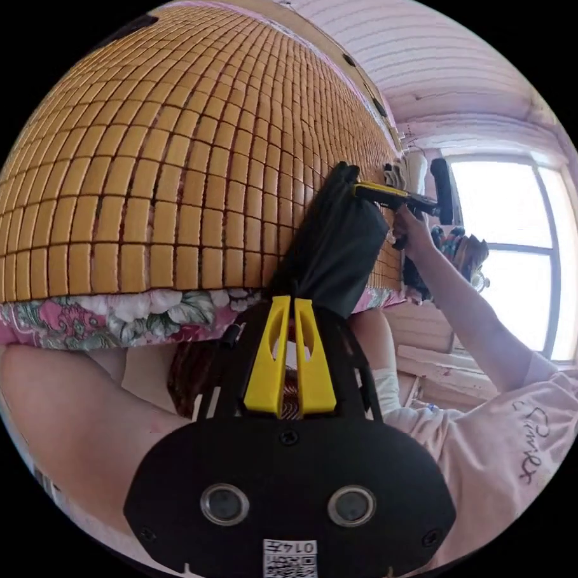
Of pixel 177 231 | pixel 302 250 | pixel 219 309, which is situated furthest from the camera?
pixel 302 250

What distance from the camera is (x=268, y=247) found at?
24.2 cm

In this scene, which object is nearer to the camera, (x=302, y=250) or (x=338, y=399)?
(x=338, y=399)

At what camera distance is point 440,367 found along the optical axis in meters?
1.22

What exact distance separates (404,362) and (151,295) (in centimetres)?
200.6

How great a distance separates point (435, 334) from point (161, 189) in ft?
7.07

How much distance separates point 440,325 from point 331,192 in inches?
74.92

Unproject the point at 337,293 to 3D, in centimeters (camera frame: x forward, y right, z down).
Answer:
(33.8, 9.5, 0.8)

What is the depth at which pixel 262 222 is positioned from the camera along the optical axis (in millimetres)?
237

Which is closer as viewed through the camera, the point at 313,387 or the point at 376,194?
the point at 313,387

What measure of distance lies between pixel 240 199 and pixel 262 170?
0.06 m

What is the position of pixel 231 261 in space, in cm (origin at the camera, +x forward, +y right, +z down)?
(20.2, -6.8, -3.3)

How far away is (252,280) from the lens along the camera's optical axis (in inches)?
8.87

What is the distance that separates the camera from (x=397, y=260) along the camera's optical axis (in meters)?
0.74

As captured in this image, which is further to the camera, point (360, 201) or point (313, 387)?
point (360, 201)

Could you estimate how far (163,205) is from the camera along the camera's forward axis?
0.14 meters

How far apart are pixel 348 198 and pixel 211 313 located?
340mm

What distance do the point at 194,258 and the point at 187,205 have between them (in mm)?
60

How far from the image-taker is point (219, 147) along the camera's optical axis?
17.8 cm

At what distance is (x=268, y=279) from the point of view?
24.3 centimetres

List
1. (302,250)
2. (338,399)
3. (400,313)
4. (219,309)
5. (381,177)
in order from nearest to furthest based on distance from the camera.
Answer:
1. (338,399)
2. (219,309)
3. (302,250)
4. (381,177)
5. (400,313)

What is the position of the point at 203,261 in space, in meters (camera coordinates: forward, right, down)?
(0.179, -0.092, -0.030)

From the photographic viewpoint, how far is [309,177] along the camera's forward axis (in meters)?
0.30
